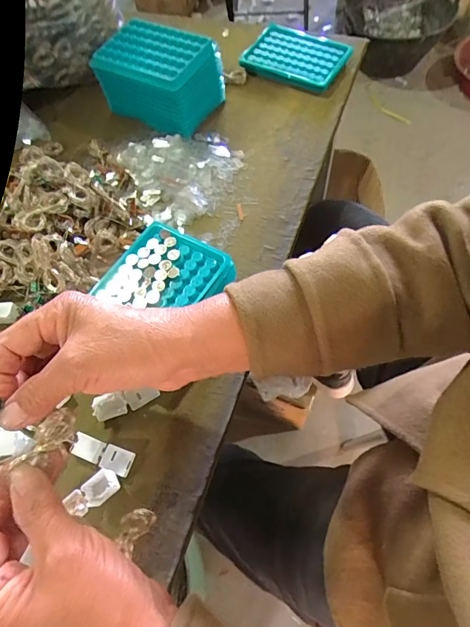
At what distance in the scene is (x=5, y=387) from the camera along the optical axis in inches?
9.30

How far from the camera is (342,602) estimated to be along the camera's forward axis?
0.385 meters

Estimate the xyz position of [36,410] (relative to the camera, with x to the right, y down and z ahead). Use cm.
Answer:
(-11.5, 5.6, 23.1)

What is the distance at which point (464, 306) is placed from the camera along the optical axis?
25.4 cm

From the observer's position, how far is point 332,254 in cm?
25.5

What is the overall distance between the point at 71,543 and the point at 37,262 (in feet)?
0.888

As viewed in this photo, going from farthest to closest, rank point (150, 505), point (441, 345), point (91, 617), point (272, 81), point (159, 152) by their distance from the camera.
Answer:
point (272, 81) > point (159, 152) > point (150, 505) > point (441, 345) > point (91, 617)

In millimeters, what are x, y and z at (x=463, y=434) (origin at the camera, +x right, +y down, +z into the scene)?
(138, 73, 241)

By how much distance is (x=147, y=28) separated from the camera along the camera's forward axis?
1.542 ft

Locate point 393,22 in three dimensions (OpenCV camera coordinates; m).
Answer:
(0.678, -1.242, 1.706)

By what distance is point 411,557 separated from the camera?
308mm

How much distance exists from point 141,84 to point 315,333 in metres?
0.369

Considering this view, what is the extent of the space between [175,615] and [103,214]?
14.46 inches

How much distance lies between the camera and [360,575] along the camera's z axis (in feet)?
1.231

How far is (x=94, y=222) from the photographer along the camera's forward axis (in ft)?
1.407

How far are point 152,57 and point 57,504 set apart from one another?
1.509 ft

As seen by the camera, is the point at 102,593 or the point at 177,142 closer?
the point at 102,593

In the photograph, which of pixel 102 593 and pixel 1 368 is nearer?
pixel 102 593

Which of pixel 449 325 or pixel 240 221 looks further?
pixel 240 221

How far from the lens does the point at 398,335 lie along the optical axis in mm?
262

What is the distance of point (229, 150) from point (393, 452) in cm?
37.3

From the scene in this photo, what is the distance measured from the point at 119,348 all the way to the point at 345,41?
559mm

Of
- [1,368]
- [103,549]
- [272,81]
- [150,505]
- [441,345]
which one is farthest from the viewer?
[272,81]
